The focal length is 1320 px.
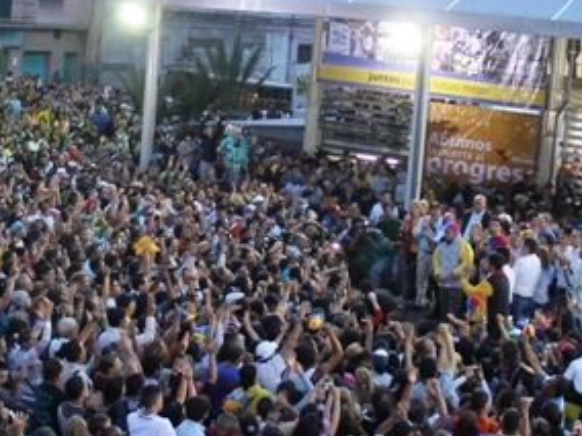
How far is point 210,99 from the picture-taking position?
1291 inches

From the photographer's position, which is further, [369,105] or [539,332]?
[369,105]

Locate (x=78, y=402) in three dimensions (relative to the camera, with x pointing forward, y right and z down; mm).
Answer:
(7705, -1234, 1070)

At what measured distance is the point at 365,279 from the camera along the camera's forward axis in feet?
50.2

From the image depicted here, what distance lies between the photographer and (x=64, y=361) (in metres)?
8.42

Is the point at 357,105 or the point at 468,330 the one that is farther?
the point at 357,105

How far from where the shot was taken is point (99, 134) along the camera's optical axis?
24246 mm

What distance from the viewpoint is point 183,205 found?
15830 mm

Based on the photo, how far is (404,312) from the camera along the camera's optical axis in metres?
15.2

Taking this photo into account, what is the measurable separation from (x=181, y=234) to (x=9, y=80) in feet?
45.7

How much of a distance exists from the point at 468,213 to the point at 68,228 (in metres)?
6.21

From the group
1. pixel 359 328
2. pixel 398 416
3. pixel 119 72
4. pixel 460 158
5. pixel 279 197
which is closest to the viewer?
pixel 398 416

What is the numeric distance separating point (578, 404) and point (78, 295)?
3770mm

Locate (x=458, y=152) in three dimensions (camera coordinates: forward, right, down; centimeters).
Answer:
(2105, 265, -105)

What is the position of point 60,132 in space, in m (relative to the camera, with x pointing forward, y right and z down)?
(23.06, -4.05, -1.51)

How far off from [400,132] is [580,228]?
6793mm

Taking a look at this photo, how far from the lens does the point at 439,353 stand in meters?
9.46

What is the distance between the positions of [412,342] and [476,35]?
11.3 m

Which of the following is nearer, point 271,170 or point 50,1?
point 271,170

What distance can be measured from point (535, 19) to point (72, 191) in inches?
248

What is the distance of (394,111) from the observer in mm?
21817

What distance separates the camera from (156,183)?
747 inches

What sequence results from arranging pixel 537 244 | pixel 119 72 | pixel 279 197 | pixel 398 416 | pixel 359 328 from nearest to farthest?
pixel 398 416 → pixel 359 328 → pixel 537 244 → pixel 279 197 → pixel 119 72
